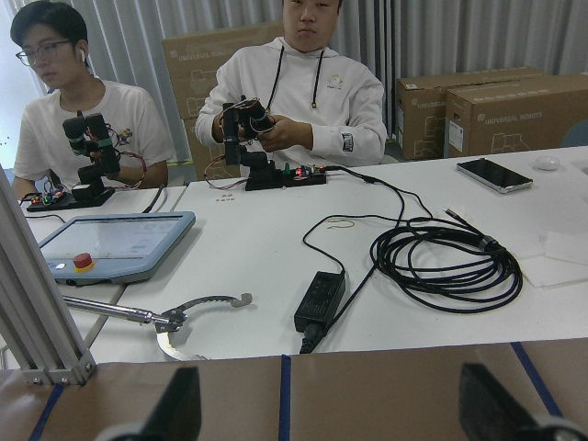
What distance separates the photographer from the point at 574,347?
42.3 centimetres

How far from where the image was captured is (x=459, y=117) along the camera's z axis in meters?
2.501

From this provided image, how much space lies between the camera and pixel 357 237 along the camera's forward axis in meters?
0.790

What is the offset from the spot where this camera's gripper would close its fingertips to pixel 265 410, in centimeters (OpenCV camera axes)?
(-4.1, 12.1, 24.2)

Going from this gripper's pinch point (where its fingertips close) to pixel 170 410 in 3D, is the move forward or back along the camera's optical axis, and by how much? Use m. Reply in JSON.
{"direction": "back", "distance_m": 0.044}

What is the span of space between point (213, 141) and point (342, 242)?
0.753m

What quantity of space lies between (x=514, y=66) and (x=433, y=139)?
87.5 cm

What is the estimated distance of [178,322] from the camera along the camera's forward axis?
2.009 ft

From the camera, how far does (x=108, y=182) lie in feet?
3.677

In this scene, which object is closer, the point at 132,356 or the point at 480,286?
the point at 132,356

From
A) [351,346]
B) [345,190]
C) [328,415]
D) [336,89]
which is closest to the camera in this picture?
[328,415]

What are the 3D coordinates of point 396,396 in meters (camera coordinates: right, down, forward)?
(0.094, 0.164, 0.399)

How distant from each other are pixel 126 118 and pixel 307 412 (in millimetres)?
1207

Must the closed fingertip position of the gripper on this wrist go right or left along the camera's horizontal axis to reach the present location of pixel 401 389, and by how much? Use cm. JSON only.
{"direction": "right", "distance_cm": 8.9}

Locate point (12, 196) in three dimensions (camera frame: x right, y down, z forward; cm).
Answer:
(-24.4, -2.1, 36.7)

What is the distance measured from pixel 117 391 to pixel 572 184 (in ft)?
2.961

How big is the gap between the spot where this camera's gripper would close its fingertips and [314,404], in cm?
26.8

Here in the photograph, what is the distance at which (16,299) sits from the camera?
1.297 ft

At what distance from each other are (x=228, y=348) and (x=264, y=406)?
0.186 meters

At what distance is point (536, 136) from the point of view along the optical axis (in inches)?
95.43

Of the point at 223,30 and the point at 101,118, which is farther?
the point at 223,30

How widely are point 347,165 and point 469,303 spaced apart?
2.514 feet

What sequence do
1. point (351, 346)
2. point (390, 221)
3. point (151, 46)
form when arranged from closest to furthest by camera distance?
point (351, 346) → point (390, 221) → point (151, 46)

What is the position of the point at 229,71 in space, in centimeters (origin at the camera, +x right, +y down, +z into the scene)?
(-21.6, -48.3, 138.3)

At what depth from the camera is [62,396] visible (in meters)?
0.441

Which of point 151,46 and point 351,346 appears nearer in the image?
point 351,346

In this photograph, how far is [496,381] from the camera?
13.0 centimetres
